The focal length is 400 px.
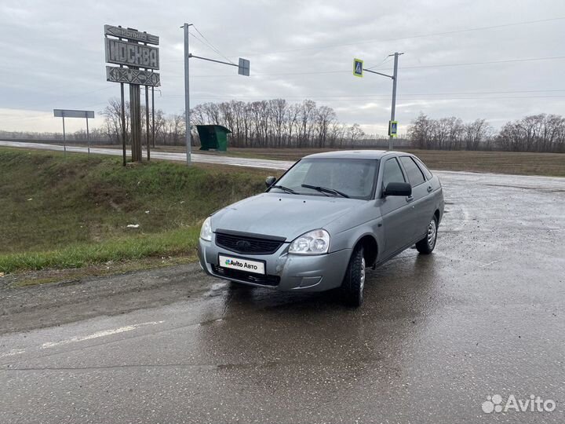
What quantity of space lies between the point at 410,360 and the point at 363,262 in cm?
130

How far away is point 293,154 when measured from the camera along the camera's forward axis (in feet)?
156

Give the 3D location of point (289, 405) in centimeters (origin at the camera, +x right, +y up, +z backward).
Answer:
(5, -132, -275)

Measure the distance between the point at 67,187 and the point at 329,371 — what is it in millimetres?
21914

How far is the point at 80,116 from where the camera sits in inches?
1010

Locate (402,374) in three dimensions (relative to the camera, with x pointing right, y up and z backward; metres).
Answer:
(0.94, -1.26, -3.15)

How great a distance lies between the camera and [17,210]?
739 inches

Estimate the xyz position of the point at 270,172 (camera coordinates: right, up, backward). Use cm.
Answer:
(-55, 180, -1836)

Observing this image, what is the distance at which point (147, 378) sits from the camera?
3.05 metres

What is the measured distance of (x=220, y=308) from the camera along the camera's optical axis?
437 centimetres

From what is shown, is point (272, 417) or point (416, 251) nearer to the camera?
point (272, 417)

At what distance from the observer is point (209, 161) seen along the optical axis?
24.5m

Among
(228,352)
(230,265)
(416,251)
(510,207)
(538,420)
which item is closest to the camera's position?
(538,420)

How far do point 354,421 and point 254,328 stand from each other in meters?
1.50

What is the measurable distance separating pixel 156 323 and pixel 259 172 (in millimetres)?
14571

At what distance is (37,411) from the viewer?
267cm

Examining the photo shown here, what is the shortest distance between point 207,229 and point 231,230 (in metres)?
0.51

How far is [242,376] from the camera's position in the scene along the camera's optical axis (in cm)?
310

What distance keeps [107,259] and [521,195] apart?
46.1ft

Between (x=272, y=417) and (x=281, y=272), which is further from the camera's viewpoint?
(x=281, y=272)

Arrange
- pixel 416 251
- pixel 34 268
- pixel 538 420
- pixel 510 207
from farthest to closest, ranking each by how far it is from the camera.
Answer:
pixel 510 207
pixel 416 251
pixel 34 268
pixel 538 420

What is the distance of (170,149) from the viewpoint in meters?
42.0

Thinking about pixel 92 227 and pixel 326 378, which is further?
pixel 92 227
